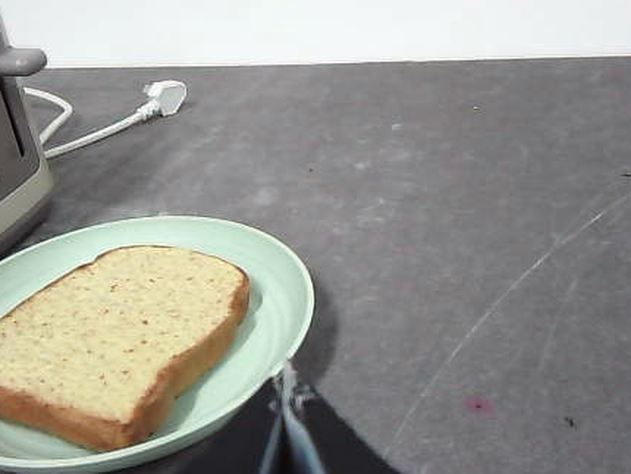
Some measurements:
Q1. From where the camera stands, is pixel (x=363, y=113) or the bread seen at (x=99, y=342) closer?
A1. the bread seen at (x=99, y=342)

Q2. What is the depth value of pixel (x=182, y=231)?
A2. 40.0 cm

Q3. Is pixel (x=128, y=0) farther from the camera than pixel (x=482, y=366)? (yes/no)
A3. yes

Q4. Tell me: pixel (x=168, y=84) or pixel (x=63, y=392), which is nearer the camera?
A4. pixel (x=63, y=392)

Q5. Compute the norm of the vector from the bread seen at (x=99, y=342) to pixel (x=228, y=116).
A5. 36.7 cm

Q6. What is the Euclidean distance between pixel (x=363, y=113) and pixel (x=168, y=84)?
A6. 19.5 cm

